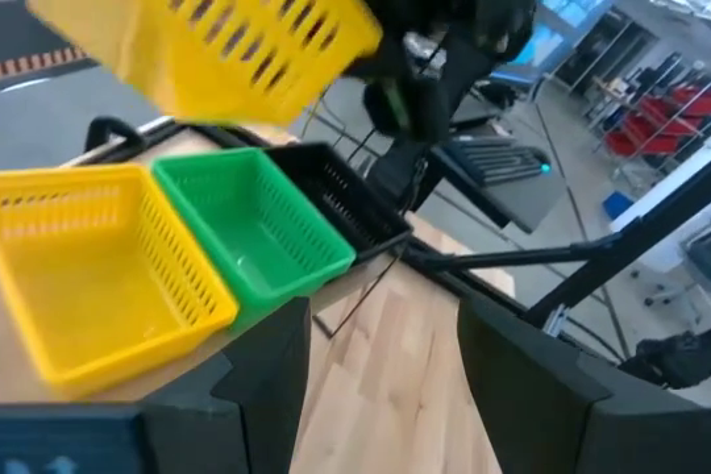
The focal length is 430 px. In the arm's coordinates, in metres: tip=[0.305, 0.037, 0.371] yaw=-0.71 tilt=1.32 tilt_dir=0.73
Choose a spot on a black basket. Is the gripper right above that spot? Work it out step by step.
Black basket: pixel (362, 216)
Spot straight below the gripper: below the picture
Offset right in the picture ≈ 0.093 m
Offset up in the picture ≈ 0.336 m
Picture right, in the arm's axes = (cos(yaw), sin(yaw)) = (cos(-0.71), sin(-0.71)) = (0.758, -0.652)
Picture up, in the arm's axes = (-sin(yaw), cos(yaw)) = (0.652, 0.758)
Move = offset right × picture right + offset up × picture up = 0.093 × (0.758, -0.652) + 0.336 × (0.652, 0.758) = (0.290, 0.194) m
Goal = tip + move = (0.305, 0.037) + (0.290, 0.194) = (0.595, 0.231) m
Distance to move = √(0.290² + 0.194²) = 0.349 m
Lined up (within 0.02 m)? 0.349 ≥ 0.02, so no
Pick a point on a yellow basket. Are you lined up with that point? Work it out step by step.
Yellow basket: pixel (120, 298)
Spot straight below the gripper: below the picture
Offset right in the picture ≈ -0.092 m
Offset up in the picture ≈ 0.154 m
Picture right, in the arm's axes = (cos(yaw), sin(yaw)) = (cos(-0.71), sin(-0.71)) = (0.758, -0.652)
Picture up, in the arm's axes = (-sin(yaw), cos(yaw)) = (0.652, 0.758)
Move = offset right × picture right + offset up × picture up = -0.092 × (0.758, -0.652) + 0.154 × (0.652, 0.758) = (0.031, 0.177) m
Goal = tip + move = (0.305, 0.037) + (0.031, 0.177) = (0.336, 0.214) m
Distance to move = √(0.031² + 0.177²) = 0.180 m
Lined up (within 0.02 m)? 0.180 ≥ 0.02, so no
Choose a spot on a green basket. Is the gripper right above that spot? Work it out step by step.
Green basket: pixel (278, 250)
Spot straight below the gripper: below the picture
Offset right in the picture ≈ 0.013 m
Offset up in the picture ≈ 0.252 m
Picture right, in the arm's axes = (cos(yaw), sin(yaw)) = (cos(-0.71), sin(-0.71)) = (0.758, -0.652)
Picture up, in the arm's axes = (-sin(yaw), cos(yaw)) = (0.652, 0.758)
Move = offset right × picture right + offset up × picture up = 0.013 × (0.758, -0.652) + 0.252 × (0.652, 0.758) = (0.174, 0.183) m
Goal = tip + move = (0.305, 0.037) + (0.174, 0.183) = (0.479, 0.220) m
Distance to move = √(0.174² + 0.183²) = 0.253 m
Lined up (within 0.02 m)? 0.253 ≥ 0.02, so no
